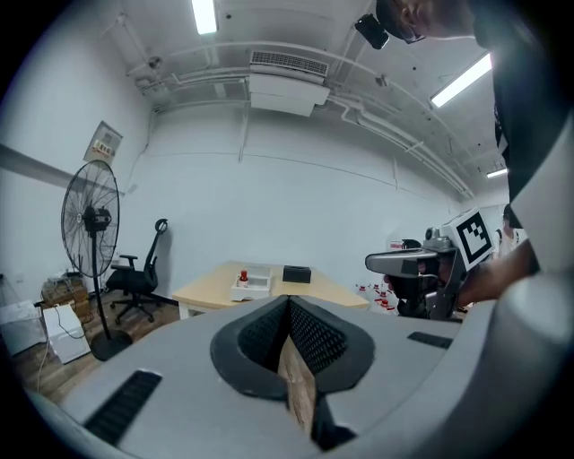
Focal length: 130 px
[request] How far away does the bottle at pixel (242, 278) sit from the point where this was shot, in centimeters?
[reply] 64
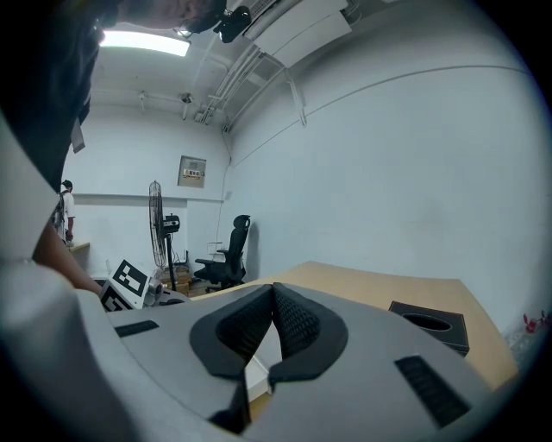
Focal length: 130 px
[request] How far away does the surface at (313, 148) sit from the point where this was shot, in centimeters?
[reply] 104
